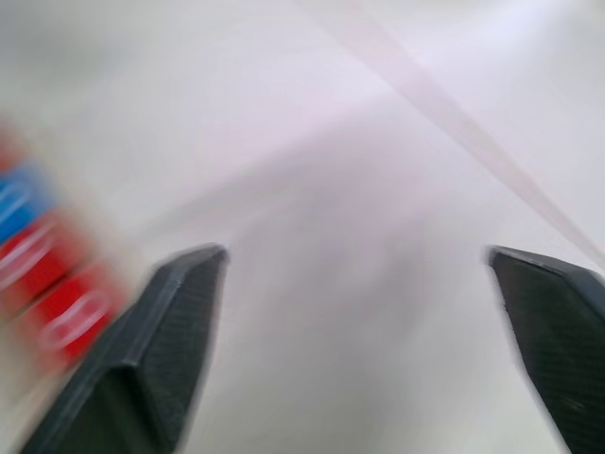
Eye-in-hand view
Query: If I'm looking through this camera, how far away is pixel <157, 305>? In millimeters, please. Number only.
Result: 64
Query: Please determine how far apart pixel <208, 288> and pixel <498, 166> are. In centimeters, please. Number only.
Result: 20
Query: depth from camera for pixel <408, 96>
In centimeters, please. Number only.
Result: 24
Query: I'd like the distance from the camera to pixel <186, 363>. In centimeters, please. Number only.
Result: 7
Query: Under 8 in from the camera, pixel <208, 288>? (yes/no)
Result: Yes
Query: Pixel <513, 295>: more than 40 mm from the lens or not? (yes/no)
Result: Yes
